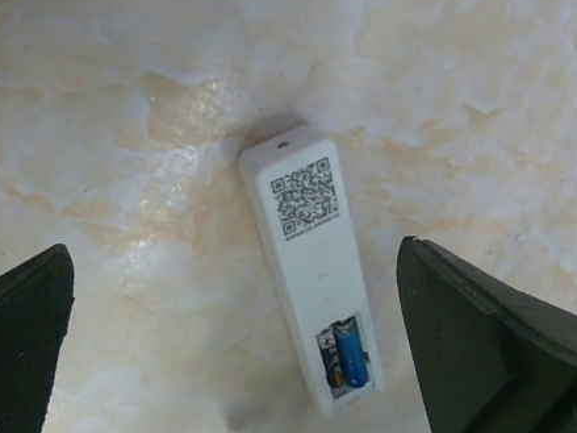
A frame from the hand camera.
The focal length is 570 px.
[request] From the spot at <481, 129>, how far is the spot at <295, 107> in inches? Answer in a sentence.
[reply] A straight line from the spot at <481, 129> to the spot at <295, 107> would be 4.1 in long.
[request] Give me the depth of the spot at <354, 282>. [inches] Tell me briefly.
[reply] The scene depth at the spot at <354, 282> is 10.1 in.
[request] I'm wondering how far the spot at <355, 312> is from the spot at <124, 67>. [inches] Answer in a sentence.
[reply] Between the spot at <124, 67> and the spot at <355, 312>, the distance is 5.9 in.
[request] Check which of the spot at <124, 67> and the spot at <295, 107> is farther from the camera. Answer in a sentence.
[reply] In terms of distance to the camera, between the spot at <124, 67> and the spot at <295, 107> the larger belongs to the spot at <295, 107>.
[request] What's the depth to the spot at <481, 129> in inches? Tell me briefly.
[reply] The spot at <481, 129> is at a depth of 11.0 in.
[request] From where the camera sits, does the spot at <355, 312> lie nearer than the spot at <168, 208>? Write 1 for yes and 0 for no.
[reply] 0
